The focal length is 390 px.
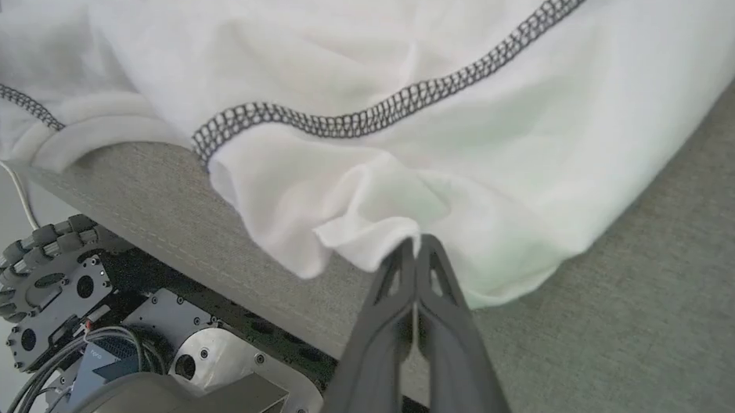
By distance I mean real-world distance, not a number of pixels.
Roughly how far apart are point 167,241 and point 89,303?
313 millimetres

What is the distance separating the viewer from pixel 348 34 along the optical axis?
4.79 inches

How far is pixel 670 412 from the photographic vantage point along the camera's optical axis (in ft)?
0.368

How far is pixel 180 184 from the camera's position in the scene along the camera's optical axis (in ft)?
0.581

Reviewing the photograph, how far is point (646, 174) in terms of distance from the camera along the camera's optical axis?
0.092m

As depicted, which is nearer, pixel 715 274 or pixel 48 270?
pixel 715 274

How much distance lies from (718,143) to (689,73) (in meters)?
0.026

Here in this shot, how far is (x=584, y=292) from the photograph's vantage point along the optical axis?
11.7cm

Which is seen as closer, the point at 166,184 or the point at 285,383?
the point at 166,184

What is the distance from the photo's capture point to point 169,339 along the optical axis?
1.389 ft

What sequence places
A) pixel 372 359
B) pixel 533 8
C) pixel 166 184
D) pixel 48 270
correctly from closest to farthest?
pixel 372 359 < pixel 533 8 < pixel 166 184 < pixel 48 270

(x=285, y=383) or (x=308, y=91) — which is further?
(x=285, y=383)

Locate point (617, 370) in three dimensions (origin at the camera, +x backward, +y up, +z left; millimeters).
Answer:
(-117, -54, -81)

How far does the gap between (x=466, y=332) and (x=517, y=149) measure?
0.198ft

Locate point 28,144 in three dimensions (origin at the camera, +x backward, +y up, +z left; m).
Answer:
(-0.185, 0.028, 0.151)

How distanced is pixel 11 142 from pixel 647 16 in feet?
0.829

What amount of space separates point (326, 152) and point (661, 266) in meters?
0.106

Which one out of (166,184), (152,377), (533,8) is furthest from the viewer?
(152,377)

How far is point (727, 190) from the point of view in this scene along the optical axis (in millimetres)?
93

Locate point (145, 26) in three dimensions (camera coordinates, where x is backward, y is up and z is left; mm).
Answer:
(-136, 61, 75)

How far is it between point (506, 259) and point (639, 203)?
1.76 inches

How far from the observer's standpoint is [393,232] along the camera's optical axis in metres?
0.096

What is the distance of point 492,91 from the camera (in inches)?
4.01
